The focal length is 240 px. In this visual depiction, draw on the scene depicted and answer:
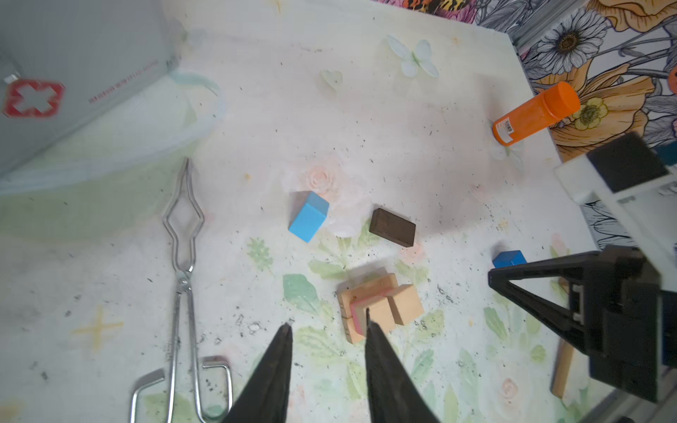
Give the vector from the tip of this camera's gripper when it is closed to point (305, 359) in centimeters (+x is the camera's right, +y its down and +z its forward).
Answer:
(-2.4, 10.0, 15.2)

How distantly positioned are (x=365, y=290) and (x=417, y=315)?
58 millimetres

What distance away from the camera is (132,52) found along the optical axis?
22.5cm

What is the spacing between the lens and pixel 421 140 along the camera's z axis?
38.7 centimetres

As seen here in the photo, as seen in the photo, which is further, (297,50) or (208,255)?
(297,50)

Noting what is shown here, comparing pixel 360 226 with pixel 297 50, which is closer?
pixel 360 226

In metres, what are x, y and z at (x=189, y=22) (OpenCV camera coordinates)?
(-0.178, -0.215, 0.301)

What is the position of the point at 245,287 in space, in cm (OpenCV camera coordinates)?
(-8.7, 8.1, 24.4)

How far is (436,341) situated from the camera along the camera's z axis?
0.30 metres

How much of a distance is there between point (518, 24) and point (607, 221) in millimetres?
484

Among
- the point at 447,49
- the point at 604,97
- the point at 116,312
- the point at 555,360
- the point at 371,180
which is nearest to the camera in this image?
the point at 116,312

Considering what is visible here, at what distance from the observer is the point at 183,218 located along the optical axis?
0.24 m

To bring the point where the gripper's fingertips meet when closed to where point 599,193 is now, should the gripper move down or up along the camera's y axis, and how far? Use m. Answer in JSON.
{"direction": "up", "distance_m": 0.057}

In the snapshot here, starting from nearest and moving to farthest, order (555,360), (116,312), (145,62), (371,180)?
(116,312) < (145,62) < (371,180) < (555,360)

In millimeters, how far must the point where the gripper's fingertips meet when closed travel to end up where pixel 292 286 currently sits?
174

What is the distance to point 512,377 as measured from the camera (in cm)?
32.8

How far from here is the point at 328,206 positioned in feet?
0.96

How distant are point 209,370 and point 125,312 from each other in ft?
0.29

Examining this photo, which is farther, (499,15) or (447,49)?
(499,15)

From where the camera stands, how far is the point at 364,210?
1.040 ft

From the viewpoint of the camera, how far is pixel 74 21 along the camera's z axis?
0.570ft

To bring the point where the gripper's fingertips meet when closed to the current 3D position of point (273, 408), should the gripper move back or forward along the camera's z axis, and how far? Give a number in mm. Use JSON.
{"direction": "back", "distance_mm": 28}

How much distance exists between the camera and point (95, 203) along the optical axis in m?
0.22

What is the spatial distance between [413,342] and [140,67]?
0.42 m

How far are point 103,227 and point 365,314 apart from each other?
0.26 meters

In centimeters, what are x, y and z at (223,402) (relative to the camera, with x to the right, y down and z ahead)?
(-9.6, 16.7, 21.4)

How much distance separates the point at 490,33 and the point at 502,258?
507mm
